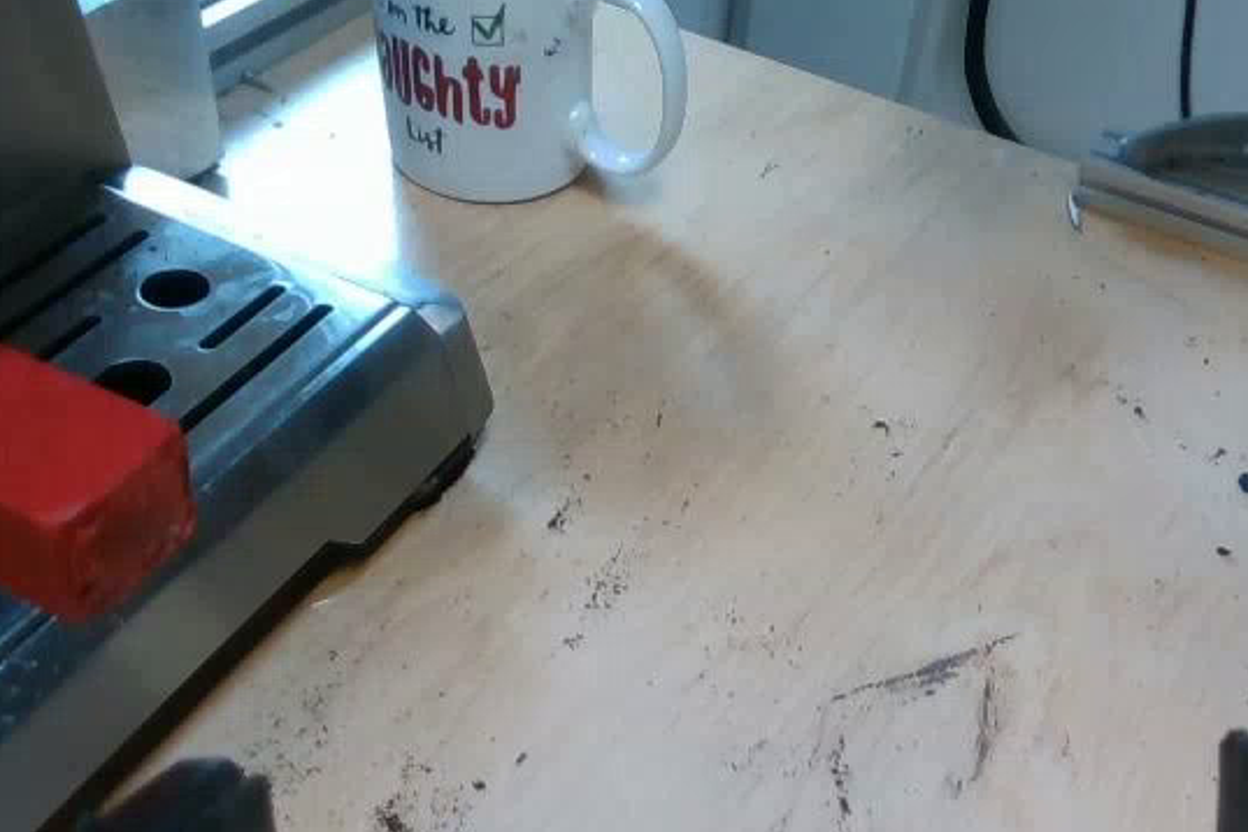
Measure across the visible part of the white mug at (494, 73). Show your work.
Actual size ≈ 11.3 cm
Endpoints: (382, 73), (686, 73)
Apparent size = 686 - 382 = 304 px
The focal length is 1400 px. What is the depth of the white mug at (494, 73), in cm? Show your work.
Depth = focal length · actual size / apparent size = 1400 · 11.3 / 304 = 52.0 cm
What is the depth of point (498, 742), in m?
0.367
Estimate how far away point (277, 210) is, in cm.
52.6
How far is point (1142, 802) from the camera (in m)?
0.378
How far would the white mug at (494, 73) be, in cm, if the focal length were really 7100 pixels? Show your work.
Depth = focal length · actual size / apparent size = 7100 · 11.3 / 304 = 263.9 cm
